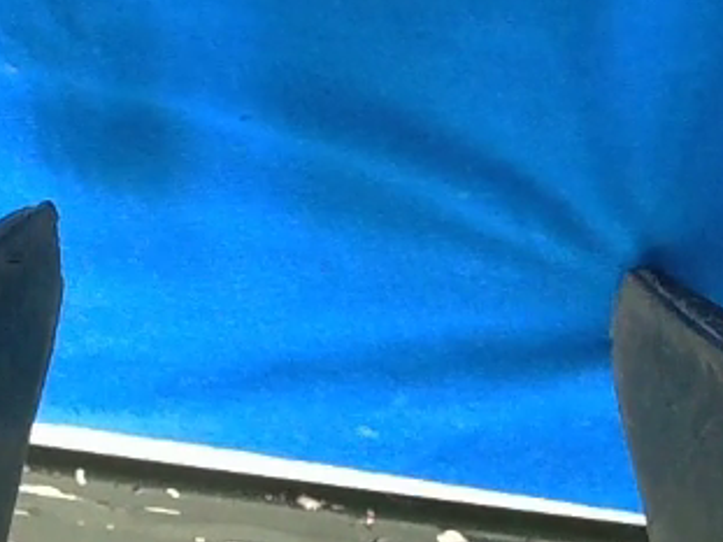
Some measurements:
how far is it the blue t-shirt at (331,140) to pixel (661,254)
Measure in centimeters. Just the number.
5.0
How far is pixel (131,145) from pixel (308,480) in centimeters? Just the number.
8.9
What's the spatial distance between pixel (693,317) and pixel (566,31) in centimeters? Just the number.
3.8
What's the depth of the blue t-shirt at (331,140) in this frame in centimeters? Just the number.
14.0
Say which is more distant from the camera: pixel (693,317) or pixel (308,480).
pixel (308,480)
